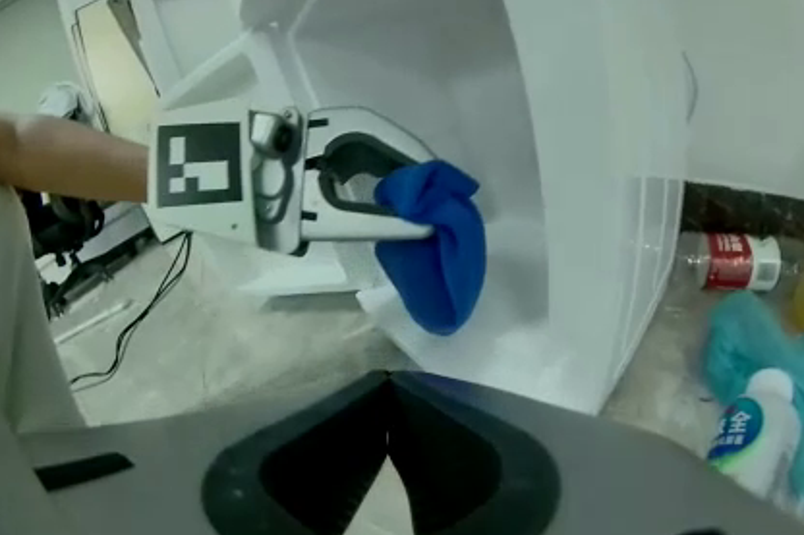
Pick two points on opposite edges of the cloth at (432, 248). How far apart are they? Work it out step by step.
Actual size ≈ 8.4 cm
Edge pixels: (375, 248), (486, 248)
Size in pixels = 486 - 375 = 111 px
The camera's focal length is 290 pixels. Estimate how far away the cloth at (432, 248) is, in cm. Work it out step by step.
Distance = focal length * actual size / size in pixels = 290 * 8.4 / 111 = 21.9 cm
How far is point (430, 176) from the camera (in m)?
0.19
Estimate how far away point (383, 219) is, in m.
0.20
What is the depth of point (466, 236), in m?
0.20
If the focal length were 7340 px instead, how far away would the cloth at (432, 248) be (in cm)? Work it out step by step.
Distance = focal length * actual size / size in pixels = 7340 * 8.4 / 111 = 555.5 cm
